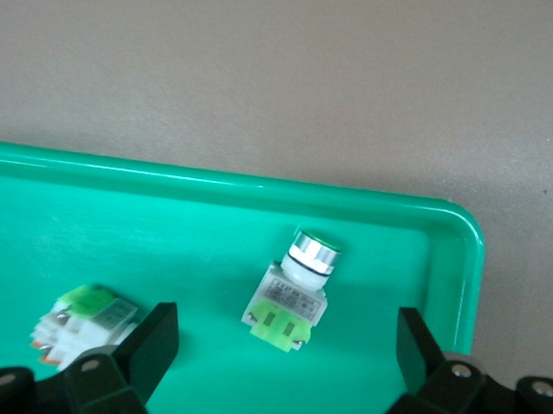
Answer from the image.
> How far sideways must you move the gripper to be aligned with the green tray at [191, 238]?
The left/right displacement of the green tray relative to the tool tip is 6.4 cm left.
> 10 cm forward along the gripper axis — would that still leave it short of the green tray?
nope
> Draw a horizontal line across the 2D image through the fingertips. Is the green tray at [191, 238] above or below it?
The green tray at [191, 238] appears above the fingertips in the 2D image.
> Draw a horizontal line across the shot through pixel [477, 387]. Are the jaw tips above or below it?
The jaw tips appear above pixel [477, 387] in the shot.
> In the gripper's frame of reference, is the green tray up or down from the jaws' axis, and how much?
The gripper's vertical error to the green tray, expressed in its own frame, is 2.5 cm up.
